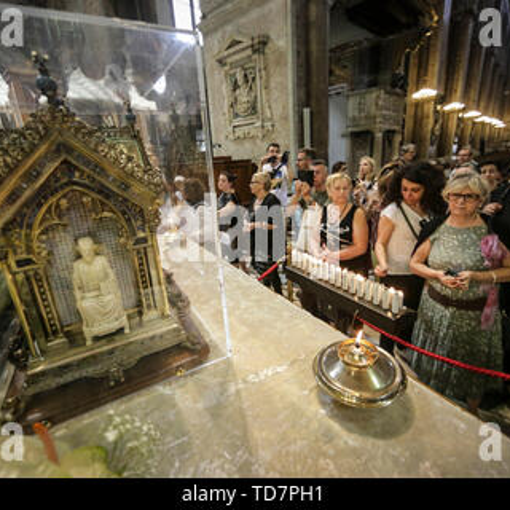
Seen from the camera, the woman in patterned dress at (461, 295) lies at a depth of 6.1ft.
